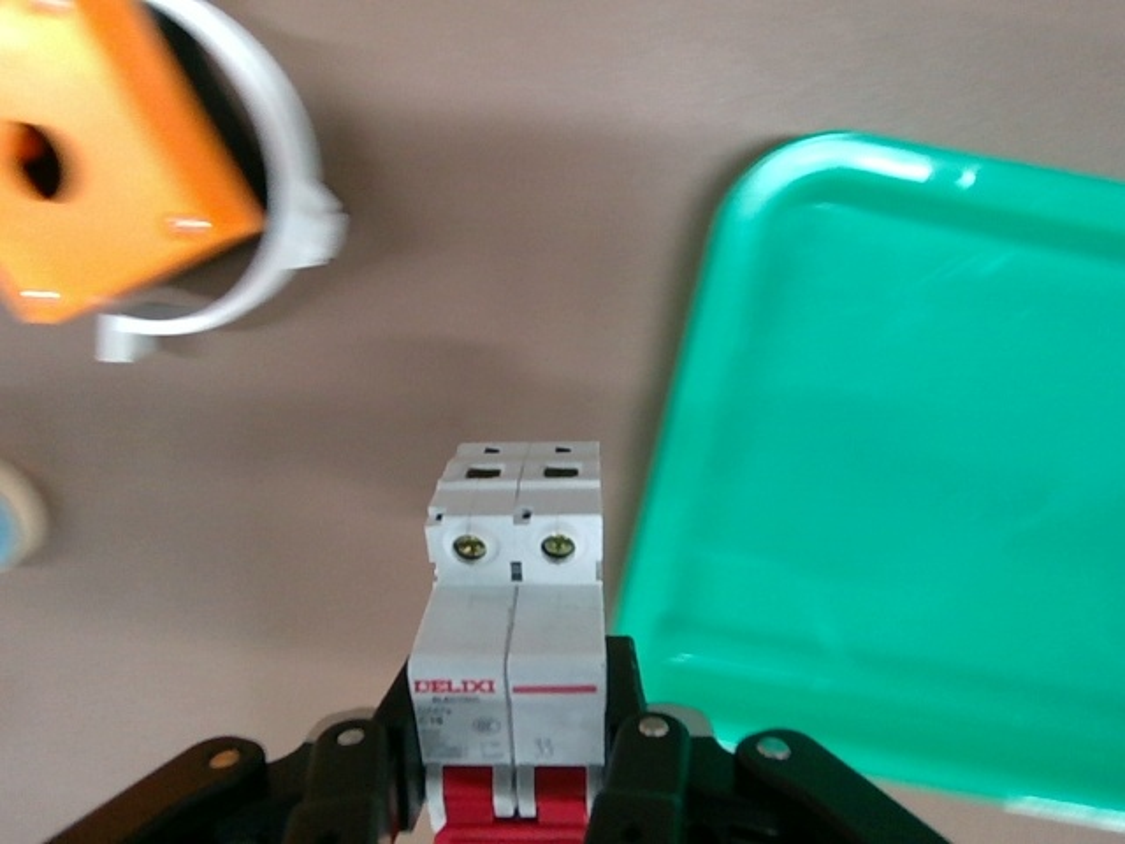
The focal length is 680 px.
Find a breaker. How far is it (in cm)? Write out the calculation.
Location: (505, 669)
Endpoints: (415, 643), (603, 643)
Size in pixels = 603 − 415 = 188 px
True size ≈ 3.5 cm
Distance from the camera = focal length × true size / size in pixels = 680 × 3.5 / 188 = 12.7 cm
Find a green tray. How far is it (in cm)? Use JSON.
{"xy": [876, 563], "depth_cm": 30.2}
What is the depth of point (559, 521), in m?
0.14
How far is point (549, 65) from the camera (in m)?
0.24
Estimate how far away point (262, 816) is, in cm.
10.4
